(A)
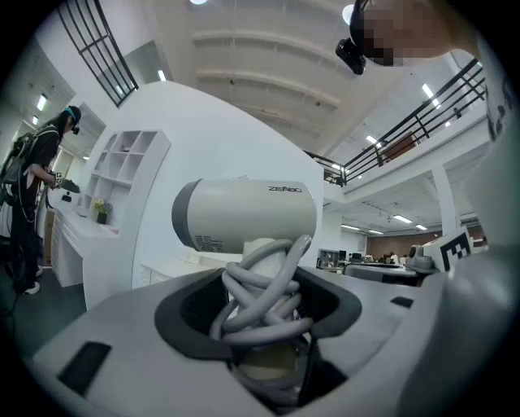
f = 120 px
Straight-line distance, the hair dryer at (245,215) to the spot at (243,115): 185.4 cm.
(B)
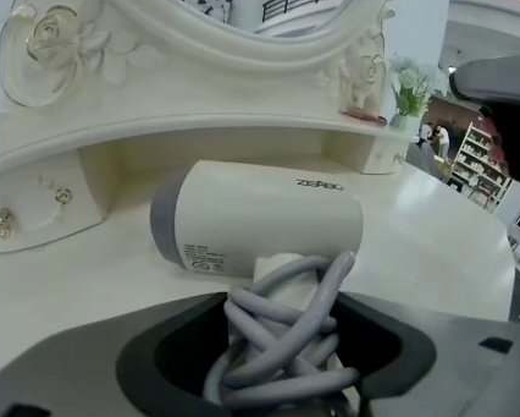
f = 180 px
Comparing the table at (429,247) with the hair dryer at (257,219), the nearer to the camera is the hair dryer.
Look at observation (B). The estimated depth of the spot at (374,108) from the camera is 30.1 cm.
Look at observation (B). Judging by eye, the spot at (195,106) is 22.6 cm from the camera.
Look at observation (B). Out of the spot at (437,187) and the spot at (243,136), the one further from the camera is the spot at (437,187).
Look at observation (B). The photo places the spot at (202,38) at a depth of 17.0 cm.
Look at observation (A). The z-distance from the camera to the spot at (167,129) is 124.3 cm.
